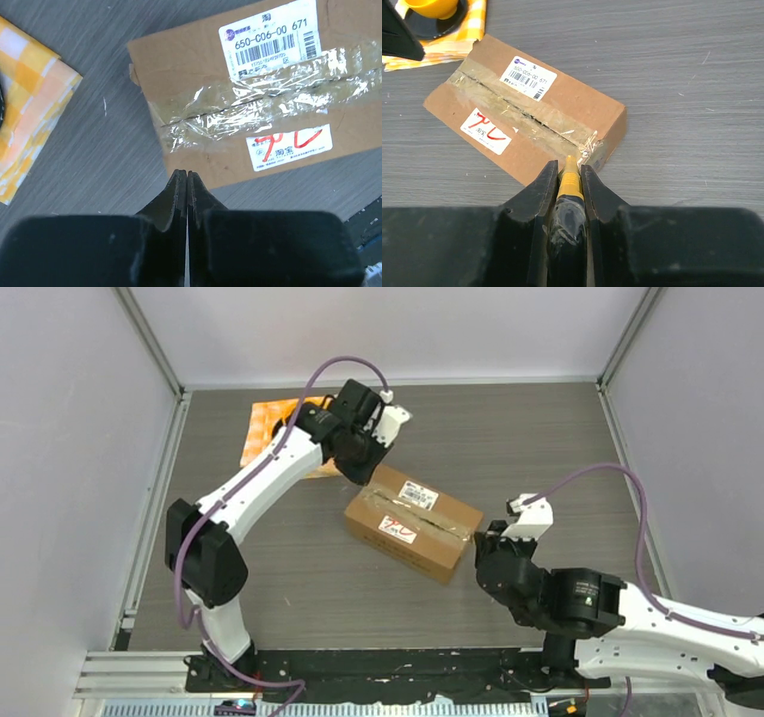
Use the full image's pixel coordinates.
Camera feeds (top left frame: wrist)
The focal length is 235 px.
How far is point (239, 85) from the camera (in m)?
0.20
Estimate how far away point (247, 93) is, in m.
0.20
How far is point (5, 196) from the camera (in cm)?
33.4
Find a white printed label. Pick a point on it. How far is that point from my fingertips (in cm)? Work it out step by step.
Where the fingertips would meet: pixel (186, 173), depth: about 14.9 cm
White printed label: pixel (270, 39), depth: about 18.5 cm
Ahead = object depth - fingertip depth = 18.5 - 14.9 = 3.6 cm
Right of the fingertips: about 6.6 cm
Down from the fingertips: about -10.2 cm
Total distance = sqrt(ahead^2 + right^2 + down^2) = sqrt(3.6^2 + 6.6^2 + (-10.2)^2) = 12.7 cm
